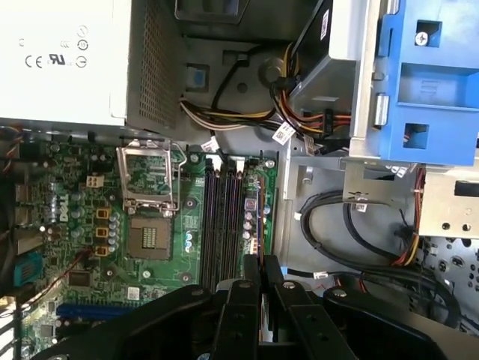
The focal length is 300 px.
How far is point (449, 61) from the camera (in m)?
0.13
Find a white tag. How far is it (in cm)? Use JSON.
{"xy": [285, 131], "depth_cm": 25.7}
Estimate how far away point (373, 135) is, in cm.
13.7
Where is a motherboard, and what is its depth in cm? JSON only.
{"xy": [120, 215], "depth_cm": 28.5}
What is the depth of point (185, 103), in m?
0.26
